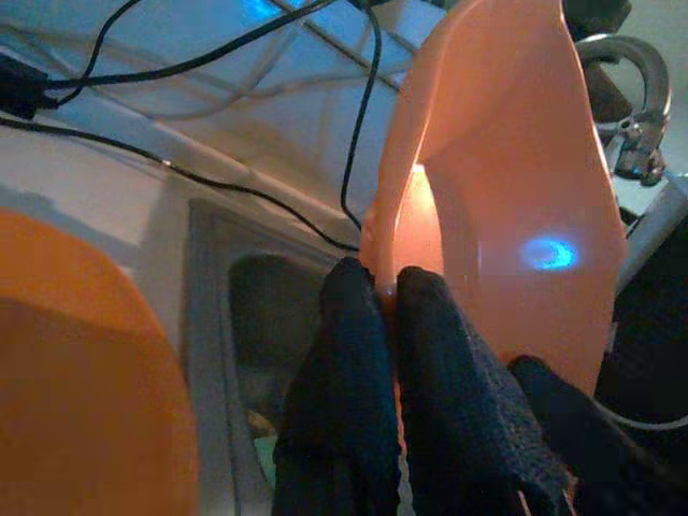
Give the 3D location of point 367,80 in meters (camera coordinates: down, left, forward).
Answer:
(-0.203, -0.021, 0.469)

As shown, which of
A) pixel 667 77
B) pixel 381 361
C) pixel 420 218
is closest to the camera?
pixel 381 361

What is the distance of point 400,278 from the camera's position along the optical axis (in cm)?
9.2

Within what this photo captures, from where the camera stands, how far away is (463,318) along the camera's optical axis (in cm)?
7.4

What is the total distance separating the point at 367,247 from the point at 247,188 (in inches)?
16.09

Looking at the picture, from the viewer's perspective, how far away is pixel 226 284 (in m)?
0.329

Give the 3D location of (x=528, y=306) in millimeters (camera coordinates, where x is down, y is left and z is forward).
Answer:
(20, -85, 204)

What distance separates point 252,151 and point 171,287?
0.231 m

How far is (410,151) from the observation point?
9.5 centimetres

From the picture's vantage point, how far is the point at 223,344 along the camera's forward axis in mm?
274

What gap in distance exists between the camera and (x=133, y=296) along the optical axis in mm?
207

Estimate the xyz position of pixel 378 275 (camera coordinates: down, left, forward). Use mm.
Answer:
(2, -7, 91)

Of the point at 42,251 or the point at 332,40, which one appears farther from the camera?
the point at 332,40

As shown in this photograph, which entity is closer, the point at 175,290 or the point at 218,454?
the point at 218,454

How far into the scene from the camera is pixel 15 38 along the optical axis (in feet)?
1.150

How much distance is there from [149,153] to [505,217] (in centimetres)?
36.1

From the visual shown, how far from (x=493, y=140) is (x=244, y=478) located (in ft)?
0.620

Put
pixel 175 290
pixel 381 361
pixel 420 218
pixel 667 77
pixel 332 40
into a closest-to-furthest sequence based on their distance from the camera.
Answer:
pixel 381 361 → pixel 420 218 → pixel 175 290 → pixel 667 77 → pixel 332 40

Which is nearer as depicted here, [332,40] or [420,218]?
[420,218]

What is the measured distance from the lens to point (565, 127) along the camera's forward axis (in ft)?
0.590

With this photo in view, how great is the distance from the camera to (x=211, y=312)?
292 millimetres

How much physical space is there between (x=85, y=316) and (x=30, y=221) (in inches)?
1.95

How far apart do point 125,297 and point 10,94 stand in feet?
0.833
